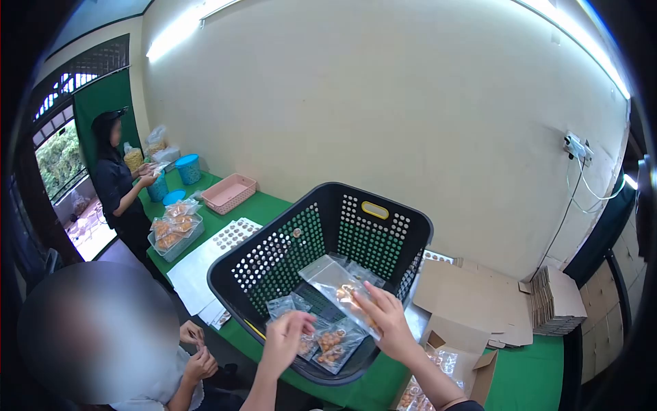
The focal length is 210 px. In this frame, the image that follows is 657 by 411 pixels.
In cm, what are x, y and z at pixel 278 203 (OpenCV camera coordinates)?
(-32.9, -3.2, 127.2)

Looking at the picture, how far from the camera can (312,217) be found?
30.60 inches

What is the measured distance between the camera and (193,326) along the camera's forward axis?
421 millimetres

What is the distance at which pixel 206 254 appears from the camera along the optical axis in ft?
2.942

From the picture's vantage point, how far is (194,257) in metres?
0.868

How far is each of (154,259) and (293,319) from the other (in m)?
1.048

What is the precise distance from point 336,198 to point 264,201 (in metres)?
0.660

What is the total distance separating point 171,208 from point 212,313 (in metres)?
0.689

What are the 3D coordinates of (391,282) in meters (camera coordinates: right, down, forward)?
(0.239, 0.296, 0.788)

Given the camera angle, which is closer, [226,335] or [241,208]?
[226,335]

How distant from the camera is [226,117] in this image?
150.0cm

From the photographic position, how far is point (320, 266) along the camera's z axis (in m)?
0.358

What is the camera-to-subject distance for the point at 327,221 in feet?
2.742

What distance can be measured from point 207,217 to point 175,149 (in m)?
1.199

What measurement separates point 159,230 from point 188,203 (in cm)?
23.6

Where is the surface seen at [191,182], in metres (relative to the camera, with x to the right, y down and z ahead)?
(-1.156, -0.216, 1.435)

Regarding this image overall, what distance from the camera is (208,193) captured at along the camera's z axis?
1.205 metres

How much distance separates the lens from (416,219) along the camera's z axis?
63.6 cm

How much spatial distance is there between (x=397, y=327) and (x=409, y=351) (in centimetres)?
5.0
